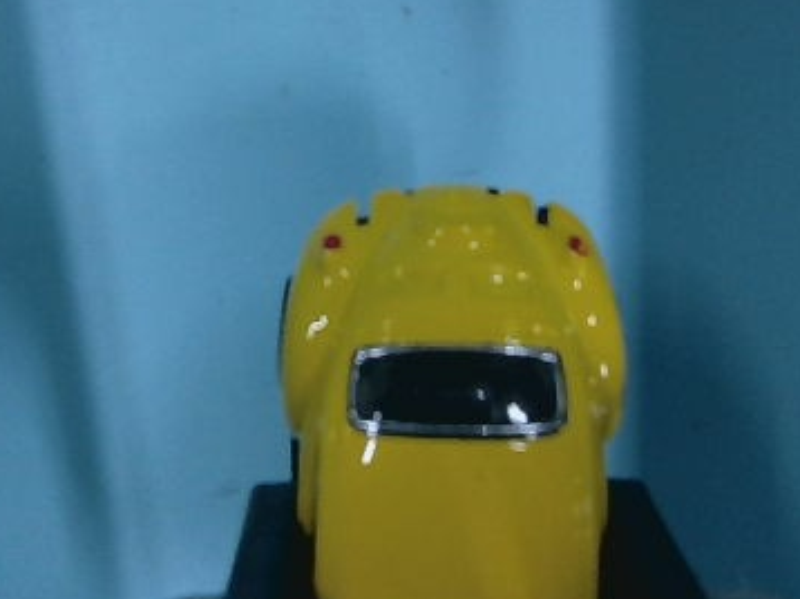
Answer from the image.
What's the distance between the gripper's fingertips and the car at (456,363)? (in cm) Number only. 5.7
